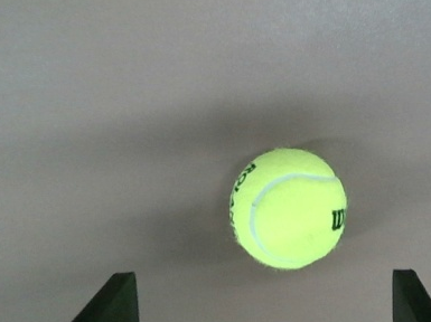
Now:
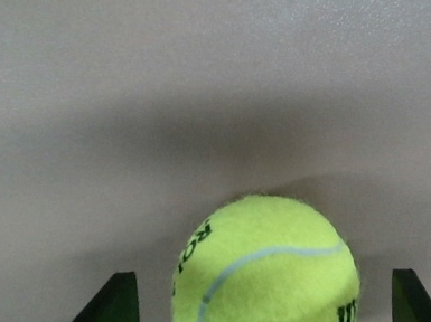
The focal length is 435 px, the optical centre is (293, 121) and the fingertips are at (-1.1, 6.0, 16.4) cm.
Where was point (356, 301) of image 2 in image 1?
[344, 211]
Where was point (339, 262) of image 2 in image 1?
[334, 185]
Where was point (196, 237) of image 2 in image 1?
[246, 171]
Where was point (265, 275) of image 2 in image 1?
[289, 189]
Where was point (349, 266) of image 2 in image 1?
[340, 188]
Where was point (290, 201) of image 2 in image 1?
[304, 151]
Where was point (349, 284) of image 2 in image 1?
[340, 199]
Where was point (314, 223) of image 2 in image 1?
[319, 163]
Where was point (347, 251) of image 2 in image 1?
[339, 181]
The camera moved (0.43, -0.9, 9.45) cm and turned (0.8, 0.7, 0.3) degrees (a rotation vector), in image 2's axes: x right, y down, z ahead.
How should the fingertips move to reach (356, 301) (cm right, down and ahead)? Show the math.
Match in image 1: (344, 211)
Lens distortion: small
Without the rotation = (344, 211) rotated by (-0.8, -0.7, -0.3) degrees = (339, 217)
Parallax in y = 217 - 301 = -84 px
Pixels from centre = 217 - 121 = 96 px
Depth = (focal length * move down - pixels from centre * move ahead) / parallax = (435 * (-0.9) - 96 * 9.45) / (-84) = (-391.5 - 907.2) / (-84) = -1298.7 / (-84) = 15.5 cm
Right of the camera = (x - centre x) * depth / focal length = (356 - 293) * 15.5 / 435 = 2.2 cm
Down from the camera = (y - centre y) * depth / focal length = (301 - 121) * 15.5 / 435 = 6.4 cm
From the fingertips = (right, down, depth) - fingertips = (2.2, 6.4, 15.5) - (-1.1, 6.0, 16.4) = (3.3, 0.4, -0.9) cm
Between the fingers? maybe
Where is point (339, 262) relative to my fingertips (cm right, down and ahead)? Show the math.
Match in image 1: (334, 185)
Lens distortion: small
Without the rotation = (334, 185) rotated by (-0.8, -0.7, -0.3) degrees = (329, 191)
Parallax in y = 191 - 262 = -71 px
Pixels from centre = 191 - 121 = 70 px
Depth = (focal length * move down - pixels from centre * move ahead) / parallax = (435 * (-0.9) - 70 * 9.45) / (-71) = (-391.5 - 661.5) / (-71) = -1053 / (-71) = 14.8 cm
Right of the camera = (x - centre x) * depth / focal length = (339 - 293) * 14.8 / 435 = 1.6 cm
Down from the camera = (y - centre y) * depth / focal length = (262 - 121) * 14.8 / 435 = 4.8 cm
From the fingertips = (right, down, depth) - fingertips = (1.6, 4.8, 14.8) - (-1.1, 6.0, 16.4) = (2.7, -1.2, -1.6) cm
Between the fingers? maybe
